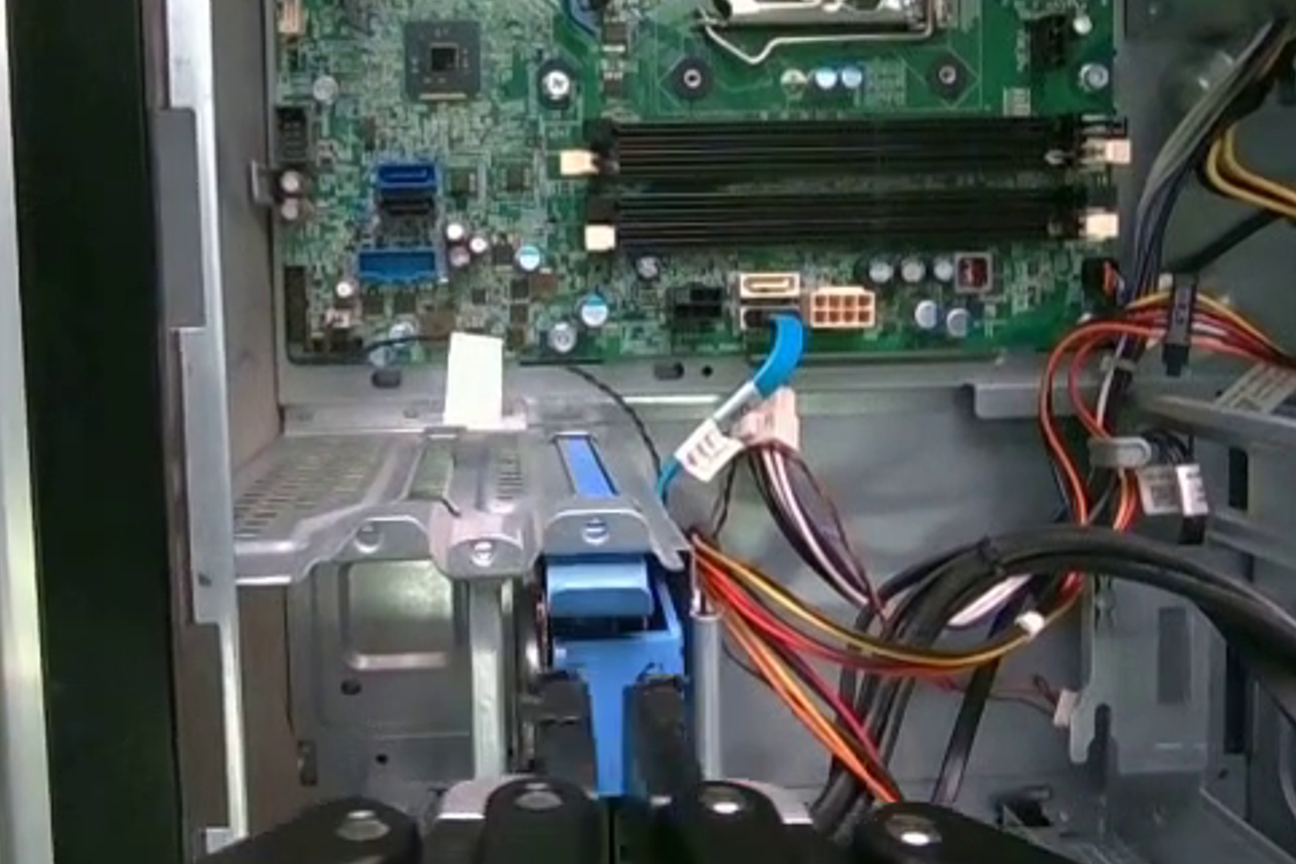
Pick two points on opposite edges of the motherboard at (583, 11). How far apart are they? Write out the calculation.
Real span ≈ 24.4 cm
Edge pixels: (275, 15), (1112, 6)
Span in pixels = √((1112 - 275)² + (15 - 6)²) = 837 px
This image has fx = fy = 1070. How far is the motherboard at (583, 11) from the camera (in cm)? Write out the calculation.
Depth = focal length × real span / span in pixels = 1070 × 24.4 / 837 = 31.2 cm
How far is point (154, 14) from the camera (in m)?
0.150
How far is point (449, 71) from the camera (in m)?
0.304
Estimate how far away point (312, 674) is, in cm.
32.6
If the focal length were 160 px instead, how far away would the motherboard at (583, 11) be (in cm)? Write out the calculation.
Depth = focal length × real span / span in pixels = 160 × 24.4 / 837 = 4.7 cm
